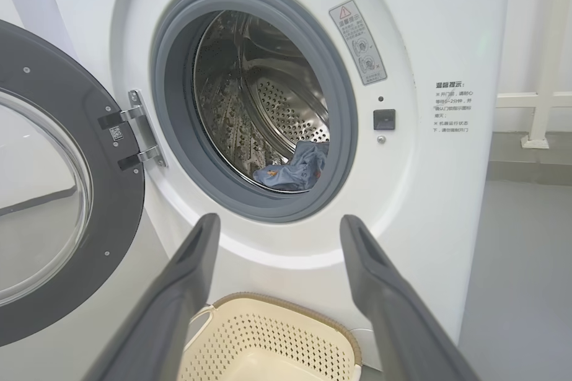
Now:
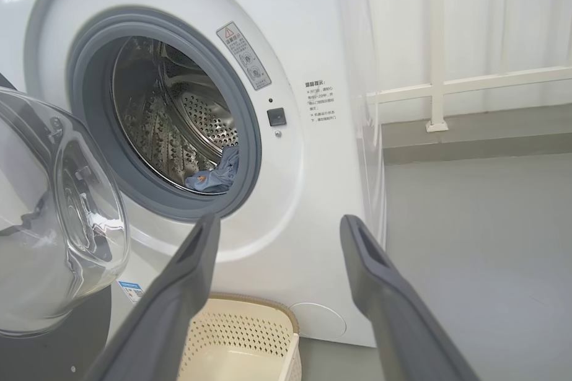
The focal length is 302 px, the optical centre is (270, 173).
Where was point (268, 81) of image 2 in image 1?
[382, 75]
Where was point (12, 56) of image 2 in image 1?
[99, 25]
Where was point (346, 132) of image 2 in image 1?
[477, 149]
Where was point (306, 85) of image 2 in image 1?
[437, 85]
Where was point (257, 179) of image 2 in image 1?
[343, 185]
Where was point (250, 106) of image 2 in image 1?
[352, 103]
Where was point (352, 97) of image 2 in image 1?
[494, 107]
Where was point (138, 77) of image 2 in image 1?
[218, 56]
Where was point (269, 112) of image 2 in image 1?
[375, 112]
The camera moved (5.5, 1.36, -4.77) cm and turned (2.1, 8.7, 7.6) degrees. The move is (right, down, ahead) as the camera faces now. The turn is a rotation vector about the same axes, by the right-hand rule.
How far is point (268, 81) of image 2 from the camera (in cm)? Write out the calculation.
Match in image 1: (382, 75)
Lens distortion: small
Corrected for the turn = (382, 75) rotated by (-2.1, -8.7, -7.6) degrees = (319, 80)
Disparity in x = 319 − 268 = 51 px
Pixels from centre = 319 − 270 = 49 px
Depth = (focal length × move right − pixels from centre × move ahead) ÷ disparity = (302 × 5.5 − 49 × (-4.77)) ÷ 51 = (1661 − (-233.73)) ÷ 51 = 1894.73 ÷ 51 = 37.2 cm
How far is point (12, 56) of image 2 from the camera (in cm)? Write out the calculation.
Match in image 1: (99, 25)
Lens distortion: too large to triangulate
Depth ≈ 44.2 cm
